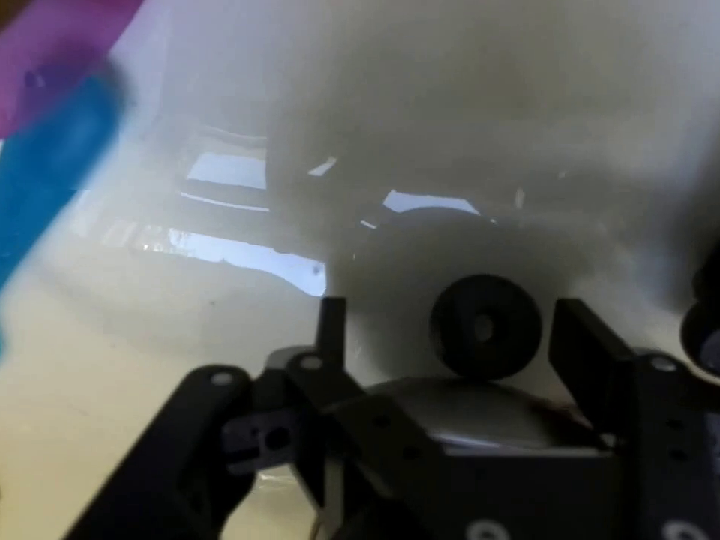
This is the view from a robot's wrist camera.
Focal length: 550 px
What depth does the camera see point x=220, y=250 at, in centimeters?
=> 16.4 centimeters
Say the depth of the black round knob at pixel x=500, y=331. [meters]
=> 0.167 meters
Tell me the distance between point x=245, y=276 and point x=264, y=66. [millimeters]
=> 63 millimeters
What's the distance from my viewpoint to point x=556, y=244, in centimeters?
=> 16.0 centimeters
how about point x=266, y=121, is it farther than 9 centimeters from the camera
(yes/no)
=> yes
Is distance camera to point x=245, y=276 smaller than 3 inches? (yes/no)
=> no
